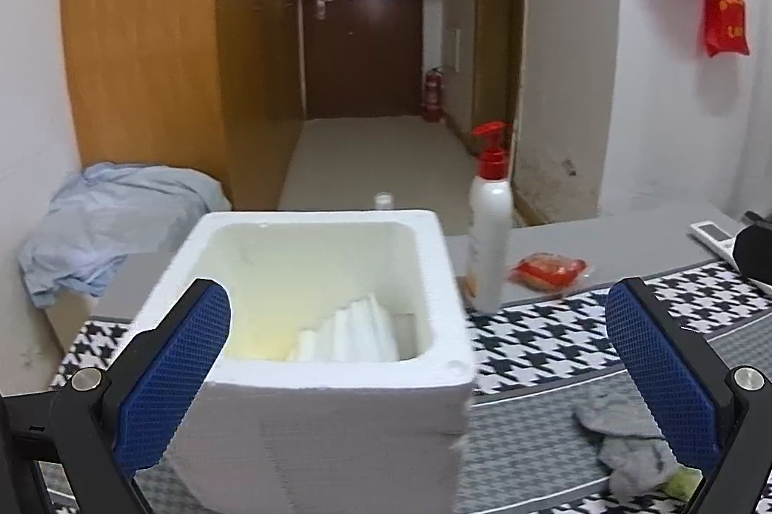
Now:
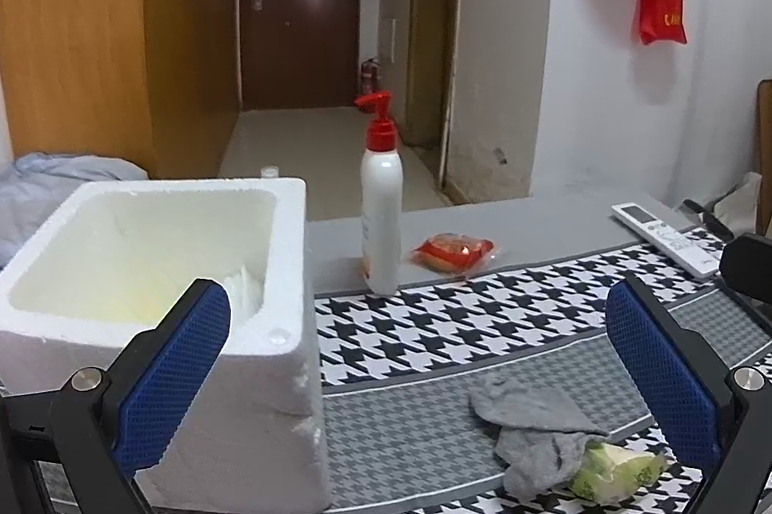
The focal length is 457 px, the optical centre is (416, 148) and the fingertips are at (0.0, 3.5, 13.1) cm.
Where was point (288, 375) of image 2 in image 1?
[460, 401]
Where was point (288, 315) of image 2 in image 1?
[459, 347]
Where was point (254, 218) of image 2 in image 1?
[387, 249]
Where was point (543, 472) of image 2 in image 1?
[647, 475]
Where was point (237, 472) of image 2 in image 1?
[382, 487]
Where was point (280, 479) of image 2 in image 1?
[419, 492]
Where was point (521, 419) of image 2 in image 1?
[623, 428]
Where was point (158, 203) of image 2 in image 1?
[286, 234]
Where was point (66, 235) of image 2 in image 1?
[199, 266]
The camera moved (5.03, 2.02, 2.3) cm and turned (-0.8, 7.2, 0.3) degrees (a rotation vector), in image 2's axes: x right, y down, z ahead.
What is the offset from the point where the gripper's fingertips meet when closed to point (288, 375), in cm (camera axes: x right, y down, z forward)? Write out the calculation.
In image 1: (460, 401)
Lens distortion: too large to triangulate
Estimated depth ≈ 16.5 cm
Right of the camera ≈ -5.3 cm
Down from the camera ≈ 9.3 cm
Offset = (right, down, depth) − fingertips = (-5.3, 9.3, 16.5) − (0.0, 3.5, 13.1) = (-5.3, 5.8, 3.4) cm
Is that point where the fingertips would close? no
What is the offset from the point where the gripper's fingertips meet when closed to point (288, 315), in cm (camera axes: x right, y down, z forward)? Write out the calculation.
In image 1: (459, 347)
Lens distortion: too large to triangulate
Estimated depth ≈ 18.0 cm
Right of the camera ≈ -5.5 cm
Down from the camera ≈ 7.1 cm
Offset = (right, down, depth) − fingertips = (-5.5, 7.1, 18.0) − (0.0, 3.5, 13.1) = (-5.5, 3.6, 4.9) cm
Is that point where the fingertips would close? no
